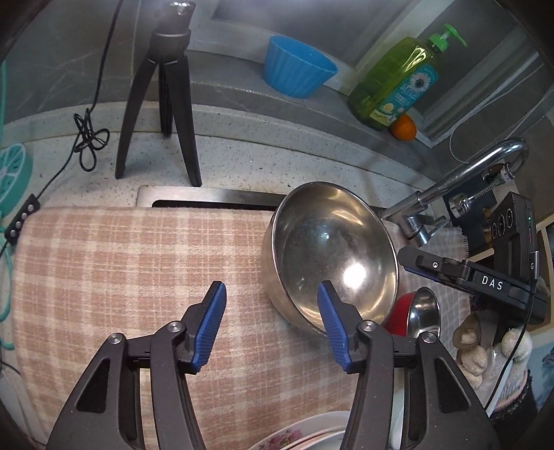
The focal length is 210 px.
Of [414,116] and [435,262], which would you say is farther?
[414,116]

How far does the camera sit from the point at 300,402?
17.0cm

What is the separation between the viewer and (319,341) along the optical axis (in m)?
0.204

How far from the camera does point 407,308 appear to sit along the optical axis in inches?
8.12

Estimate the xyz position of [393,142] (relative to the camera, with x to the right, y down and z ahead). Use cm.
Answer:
(25.9, -18.8, 37.7)

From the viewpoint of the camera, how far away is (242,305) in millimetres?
190

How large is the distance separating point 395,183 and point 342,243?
37.3 cm

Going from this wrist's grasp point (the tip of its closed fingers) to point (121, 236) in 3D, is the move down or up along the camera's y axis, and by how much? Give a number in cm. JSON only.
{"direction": "up", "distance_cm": 2.8}

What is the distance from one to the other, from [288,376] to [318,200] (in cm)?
17.9

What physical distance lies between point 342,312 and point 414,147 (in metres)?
0.553

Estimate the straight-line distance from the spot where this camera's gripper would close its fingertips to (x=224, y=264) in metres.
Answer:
0.082

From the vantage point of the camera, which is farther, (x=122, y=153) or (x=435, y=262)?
(x=122, y=153)

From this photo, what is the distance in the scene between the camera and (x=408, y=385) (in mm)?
54

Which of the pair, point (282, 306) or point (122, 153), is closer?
point (282, 306)

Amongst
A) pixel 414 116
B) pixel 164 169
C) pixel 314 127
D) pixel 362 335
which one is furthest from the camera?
pixel 414 116

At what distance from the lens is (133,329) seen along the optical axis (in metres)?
0.139

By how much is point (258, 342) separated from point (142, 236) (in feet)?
0.487

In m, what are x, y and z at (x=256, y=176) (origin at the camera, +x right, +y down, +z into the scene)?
(-0.024, -0.076, 0.296)

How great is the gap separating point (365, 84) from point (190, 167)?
1.093 ft

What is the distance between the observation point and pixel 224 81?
230mm

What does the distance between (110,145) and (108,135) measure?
0.064 meters

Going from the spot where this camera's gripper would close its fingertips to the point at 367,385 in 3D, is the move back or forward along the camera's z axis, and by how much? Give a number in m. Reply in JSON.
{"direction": "back", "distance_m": 0.085}

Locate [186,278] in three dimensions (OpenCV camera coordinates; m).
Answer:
(-0.078, 0.044, 0.178)

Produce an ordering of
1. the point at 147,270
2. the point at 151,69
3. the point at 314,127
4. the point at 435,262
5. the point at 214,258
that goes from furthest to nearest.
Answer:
the point at 314,127 → the point at 214,258 → the point at 147,270 → the point at 435,262 → the point at 151,69

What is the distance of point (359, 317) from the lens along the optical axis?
0.085 metres

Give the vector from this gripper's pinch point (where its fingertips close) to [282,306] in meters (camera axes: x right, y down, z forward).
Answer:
(0.007, 0.021, 0.017)

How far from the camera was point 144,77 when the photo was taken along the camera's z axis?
4.56 inches
